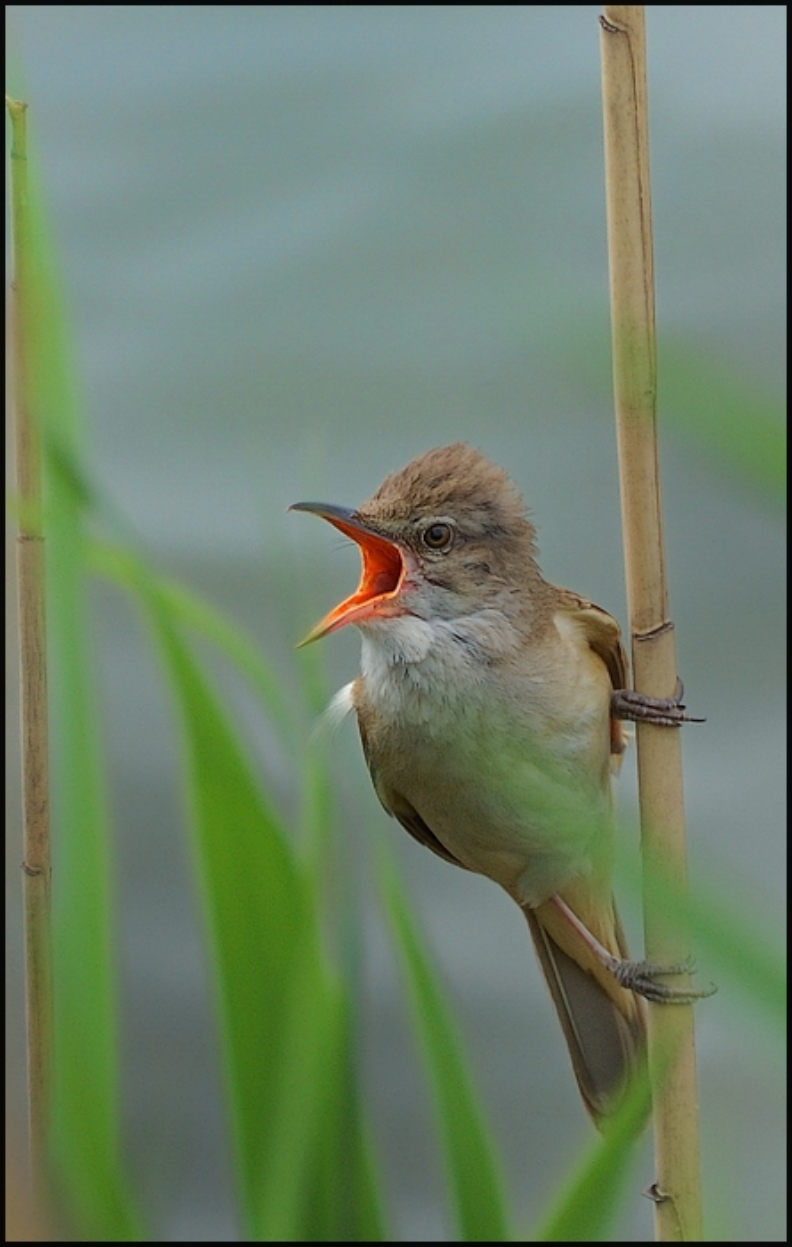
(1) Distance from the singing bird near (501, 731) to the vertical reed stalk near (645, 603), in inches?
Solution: Approximately 3.6 inches.
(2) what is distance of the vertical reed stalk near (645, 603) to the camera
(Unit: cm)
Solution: Approximately 46.8 centimetres.
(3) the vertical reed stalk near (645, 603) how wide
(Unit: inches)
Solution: I'd say 0.3 inches.
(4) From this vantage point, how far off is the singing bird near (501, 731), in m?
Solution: The depth is 0.548 metres.
